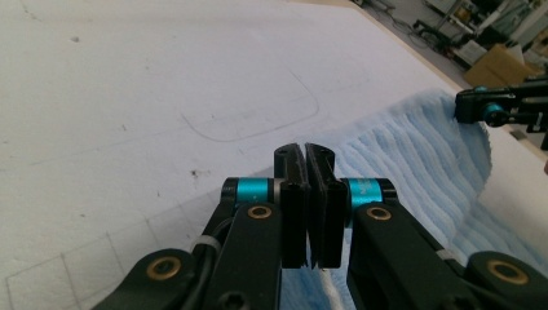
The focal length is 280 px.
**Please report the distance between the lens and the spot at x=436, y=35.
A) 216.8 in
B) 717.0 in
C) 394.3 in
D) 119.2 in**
D

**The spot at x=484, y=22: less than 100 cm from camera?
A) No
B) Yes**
A

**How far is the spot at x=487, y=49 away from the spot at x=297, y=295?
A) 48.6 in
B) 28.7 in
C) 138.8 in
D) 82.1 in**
C

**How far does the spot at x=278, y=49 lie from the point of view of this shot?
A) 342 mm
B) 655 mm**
A

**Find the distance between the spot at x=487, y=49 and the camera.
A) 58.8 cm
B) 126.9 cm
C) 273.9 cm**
C

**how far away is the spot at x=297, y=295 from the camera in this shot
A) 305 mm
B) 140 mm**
B

